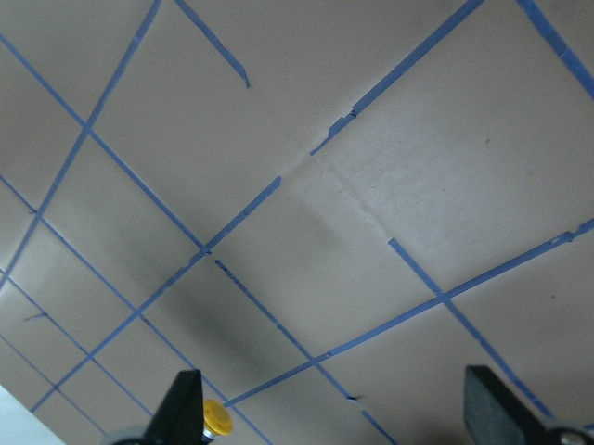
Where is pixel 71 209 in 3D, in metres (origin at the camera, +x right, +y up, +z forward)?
(-0.373, 0.022, 0.708)

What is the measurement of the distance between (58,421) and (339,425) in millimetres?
851

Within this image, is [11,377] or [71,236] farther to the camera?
[11,377]

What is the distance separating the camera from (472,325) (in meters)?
0.53

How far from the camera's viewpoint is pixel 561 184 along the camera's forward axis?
419 mm

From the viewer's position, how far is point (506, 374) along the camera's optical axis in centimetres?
54.4

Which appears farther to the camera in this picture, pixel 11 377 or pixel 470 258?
pixel 11 377

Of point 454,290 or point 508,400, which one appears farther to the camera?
point 454,290

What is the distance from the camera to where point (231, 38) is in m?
0.47

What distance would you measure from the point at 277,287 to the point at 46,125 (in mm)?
418

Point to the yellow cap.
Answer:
(215, 418)

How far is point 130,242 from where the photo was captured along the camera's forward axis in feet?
2.27

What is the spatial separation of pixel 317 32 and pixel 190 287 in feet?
1.43

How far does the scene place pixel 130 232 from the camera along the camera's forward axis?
682mm

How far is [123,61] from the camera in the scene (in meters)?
0.54

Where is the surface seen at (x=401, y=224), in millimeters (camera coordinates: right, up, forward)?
(119, -3, 502)

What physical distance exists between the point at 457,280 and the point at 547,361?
14.8 centimetres

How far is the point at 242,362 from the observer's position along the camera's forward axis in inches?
28.82
